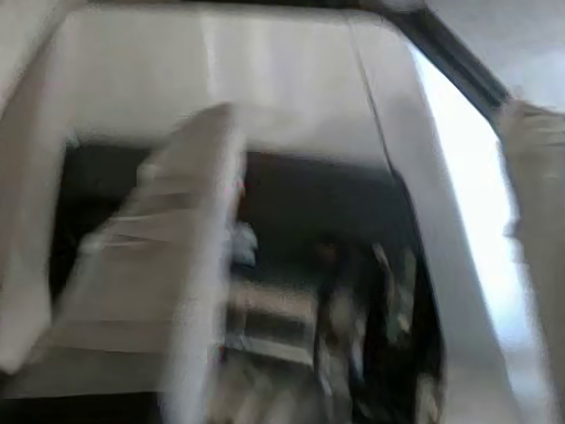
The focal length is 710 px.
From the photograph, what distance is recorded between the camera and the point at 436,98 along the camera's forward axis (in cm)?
42.0

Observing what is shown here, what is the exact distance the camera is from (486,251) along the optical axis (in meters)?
0.445

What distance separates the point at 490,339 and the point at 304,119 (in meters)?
0.189

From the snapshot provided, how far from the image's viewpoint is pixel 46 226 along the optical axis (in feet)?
1.894

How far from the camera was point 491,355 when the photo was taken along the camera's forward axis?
1.535 feet

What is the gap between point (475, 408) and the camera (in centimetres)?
48.8

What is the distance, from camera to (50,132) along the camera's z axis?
539 mm

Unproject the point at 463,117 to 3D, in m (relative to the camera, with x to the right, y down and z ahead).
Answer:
(0.110, -0.058, 0.421)

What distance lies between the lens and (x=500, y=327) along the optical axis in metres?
0.458

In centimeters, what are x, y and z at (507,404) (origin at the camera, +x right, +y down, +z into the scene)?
(15.1, 12.9, 47.5)

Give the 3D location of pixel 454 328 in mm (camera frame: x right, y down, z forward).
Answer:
(115, 77, 470)

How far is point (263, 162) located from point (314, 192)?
0.040 m

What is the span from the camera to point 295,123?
0.457 metres

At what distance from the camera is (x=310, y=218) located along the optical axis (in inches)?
19.17
